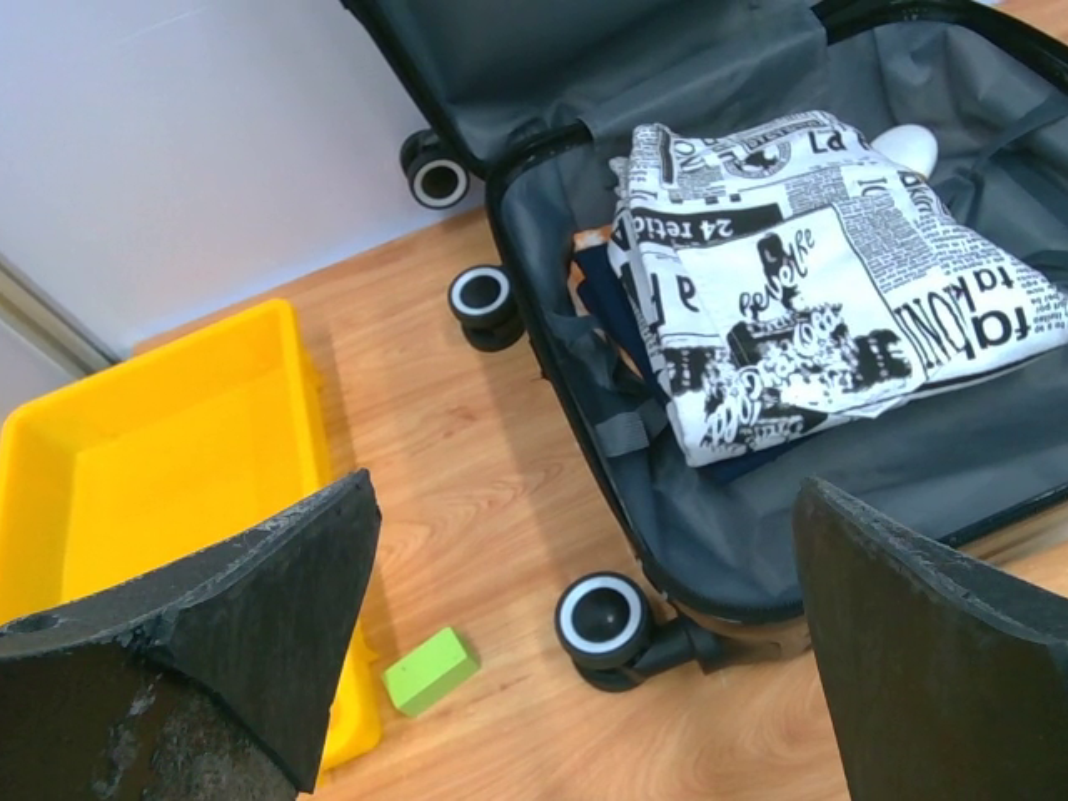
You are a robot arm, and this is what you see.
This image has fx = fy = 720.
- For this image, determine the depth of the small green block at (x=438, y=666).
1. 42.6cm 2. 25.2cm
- 1
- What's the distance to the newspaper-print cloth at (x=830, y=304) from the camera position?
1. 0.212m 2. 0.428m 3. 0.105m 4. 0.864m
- 2
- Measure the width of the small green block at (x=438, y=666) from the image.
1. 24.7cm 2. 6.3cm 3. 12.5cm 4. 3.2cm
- 4
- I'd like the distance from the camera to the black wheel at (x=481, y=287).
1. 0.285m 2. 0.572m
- 2
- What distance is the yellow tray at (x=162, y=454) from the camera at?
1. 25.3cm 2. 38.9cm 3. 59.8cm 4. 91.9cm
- 3
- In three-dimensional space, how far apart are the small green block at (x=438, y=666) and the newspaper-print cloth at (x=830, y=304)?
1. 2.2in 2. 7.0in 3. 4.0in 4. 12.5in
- 4
